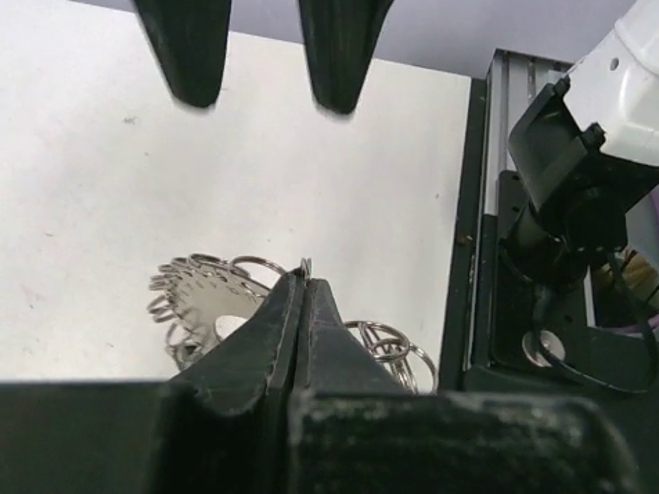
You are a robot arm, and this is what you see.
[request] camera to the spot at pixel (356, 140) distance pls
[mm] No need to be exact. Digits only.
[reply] 522
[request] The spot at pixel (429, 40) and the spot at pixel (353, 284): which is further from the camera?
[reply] spot at pixel (429, 40)
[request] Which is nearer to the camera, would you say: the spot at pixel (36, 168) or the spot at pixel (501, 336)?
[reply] spot at pixel (501, 336)
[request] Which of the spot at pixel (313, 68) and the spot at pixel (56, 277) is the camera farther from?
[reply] spot at pixel (56, 277)
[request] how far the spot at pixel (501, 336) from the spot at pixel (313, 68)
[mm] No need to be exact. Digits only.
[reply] 315
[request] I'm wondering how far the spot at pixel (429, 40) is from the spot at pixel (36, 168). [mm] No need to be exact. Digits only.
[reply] 448
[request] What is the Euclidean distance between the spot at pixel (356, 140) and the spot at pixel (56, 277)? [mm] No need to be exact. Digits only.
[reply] 287
